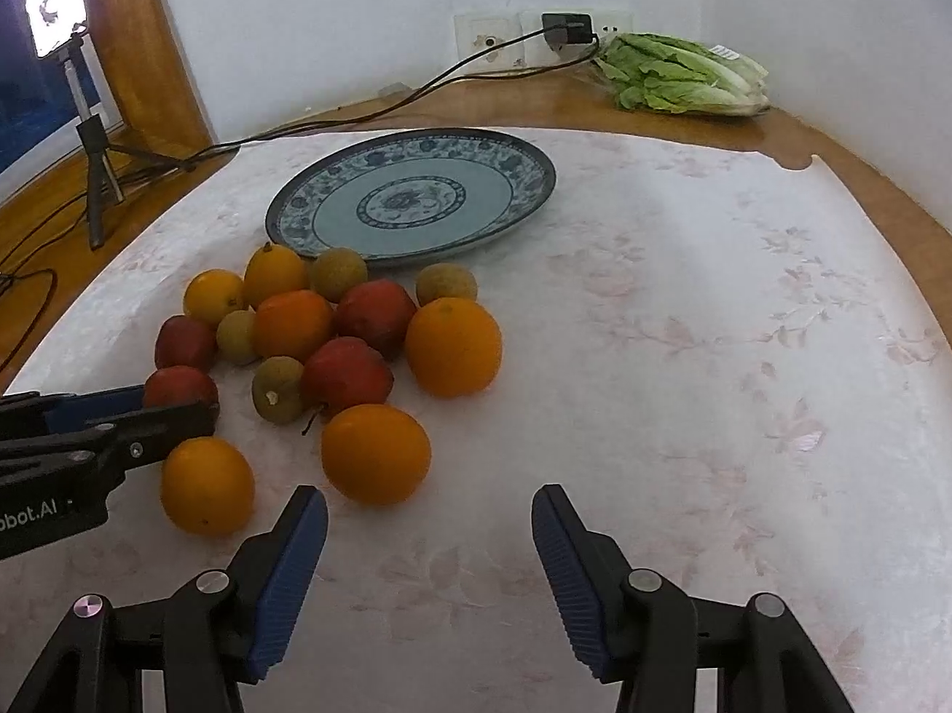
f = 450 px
In the robot's view, is the orange at (376, 453) wider than 7 centimetres?
No.
In this image, would the red apple at (185, 341) be right or left of the red fruit at (347, 374)?
Left.
Picture-wise, does getting the orange at (376, 453) to the red apple at (185, 341) require moving it down or up?
Up.
